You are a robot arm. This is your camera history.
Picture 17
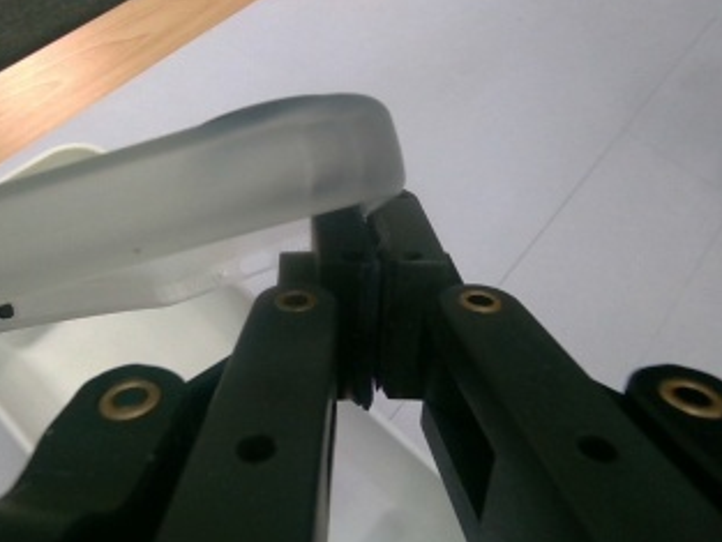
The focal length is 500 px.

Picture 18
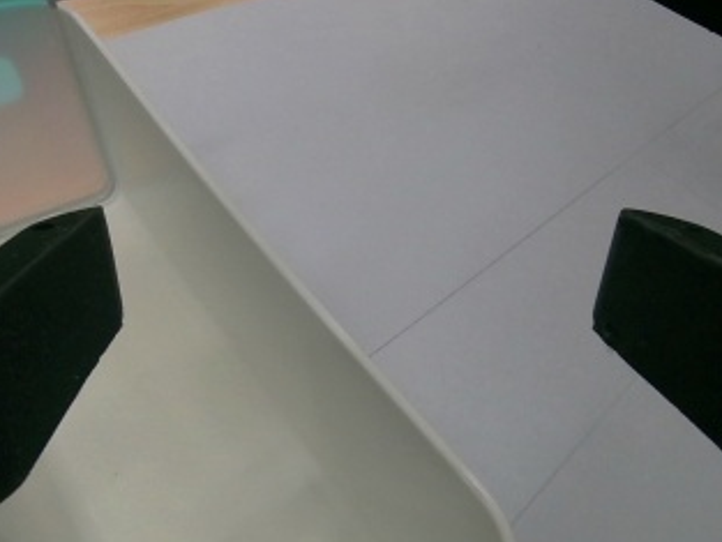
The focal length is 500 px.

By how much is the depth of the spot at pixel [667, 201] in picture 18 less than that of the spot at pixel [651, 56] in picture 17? 3.4 inches
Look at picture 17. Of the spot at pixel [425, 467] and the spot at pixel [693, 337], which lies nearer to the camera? the spot at pixel [425, 467]
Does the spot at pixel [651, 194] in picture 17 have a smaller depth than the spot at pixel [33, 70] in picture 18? no
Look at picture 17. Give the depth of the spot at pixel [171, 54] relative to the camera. ~14.9 inches
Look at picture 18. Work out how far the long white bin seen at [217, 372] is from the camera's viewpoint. ~8.8 inches
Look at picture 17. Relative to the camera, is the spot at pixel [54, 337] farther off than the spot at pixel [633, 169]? no
